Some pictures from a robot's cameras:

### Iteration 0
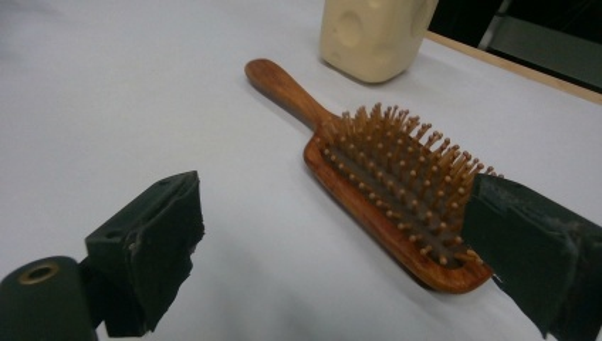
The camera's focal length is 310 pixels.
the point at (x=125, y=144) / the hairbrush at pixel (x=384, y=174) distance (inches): 7
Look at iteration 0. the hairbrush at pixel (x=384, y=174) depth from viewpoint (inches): 7

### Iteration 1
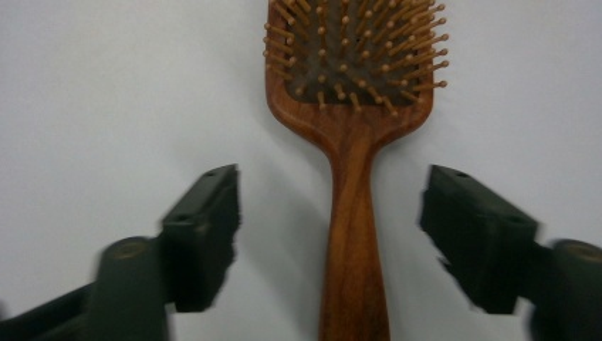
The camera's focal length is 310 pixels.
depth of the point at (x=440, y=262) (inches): 6
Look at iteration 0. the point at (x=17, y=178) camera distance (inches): 7
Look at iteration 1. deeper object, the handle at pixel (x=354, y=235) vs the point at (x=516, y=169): point at (x=516, y=169)
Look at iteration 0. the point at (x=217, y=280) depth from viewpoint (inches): 6
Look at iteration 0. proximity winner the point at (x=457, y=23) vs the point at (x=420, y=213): point at (x=420, y=213)
